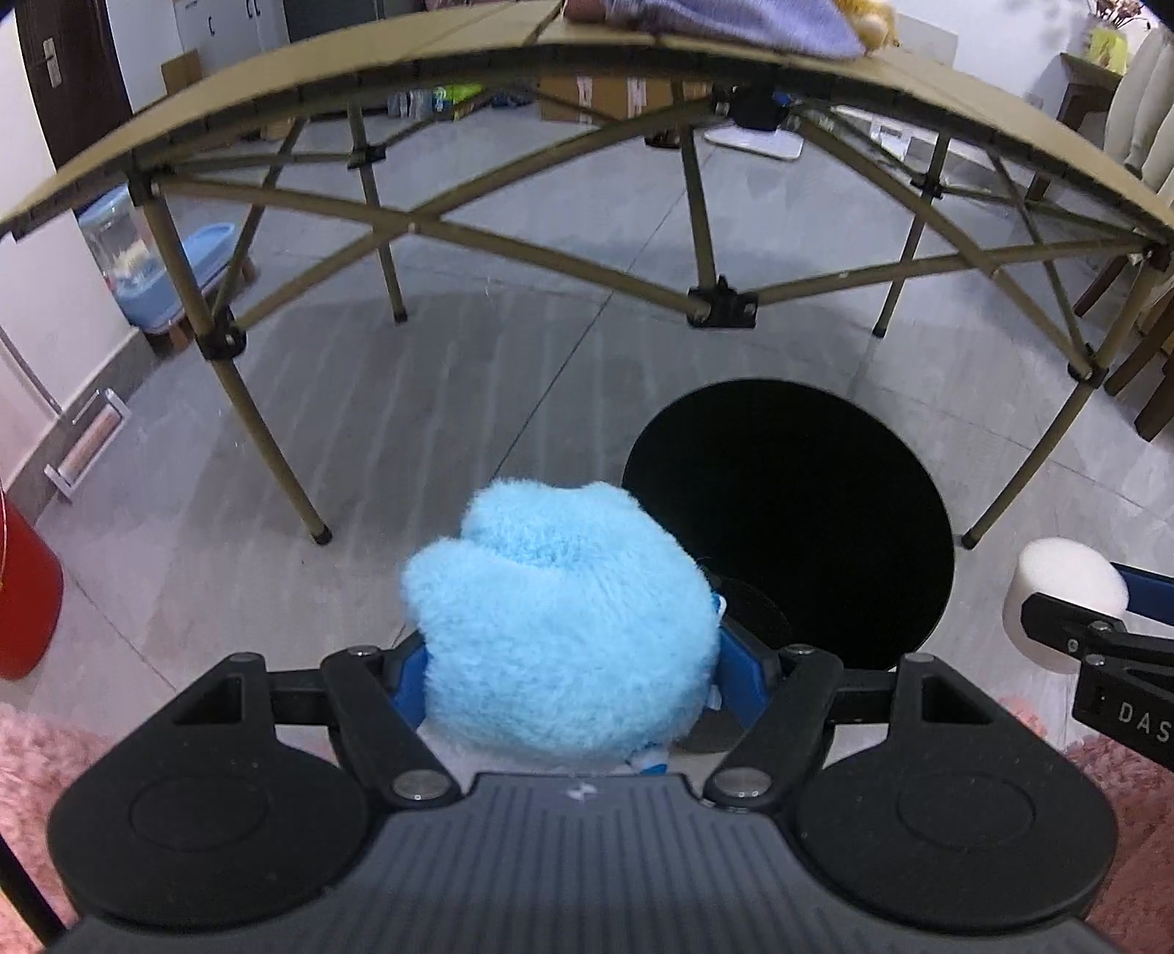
Which object lies further away from the lens, the round black bin at (799, 505) or the fluffy light-blue plush at (560, 624)? Use a full sentence.
Out of the round black bin at (799, 505) and the fluffy light-blue plush at (560, 624), the one further from the camera is the round black bin.
The fluffy light-blue plush at (560, 624) width? Use a full sentence.
A grasp on the fluffy light-blue plush at (560, 624) requires a jaw opening of about 7.4 cm.
